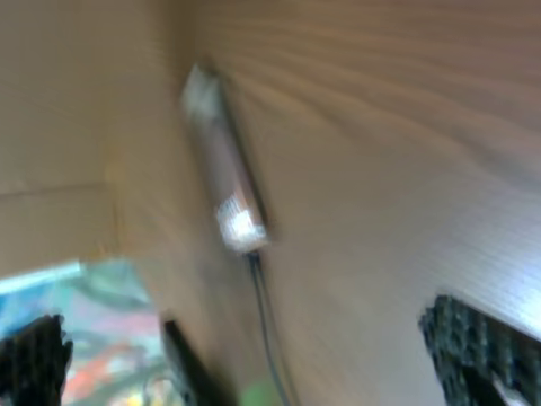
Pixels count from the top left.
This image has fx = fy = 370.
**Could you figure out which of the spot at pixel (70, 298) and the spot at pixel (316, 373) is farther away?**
spot at pixel (70, 298)

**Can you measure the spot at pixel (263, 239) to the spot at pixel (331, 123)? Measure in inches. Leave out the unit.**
4.9

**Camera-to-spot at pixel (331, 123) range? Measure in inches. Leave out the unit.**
8.7

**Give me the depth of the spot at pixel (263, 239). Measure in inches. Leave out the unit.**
12.2

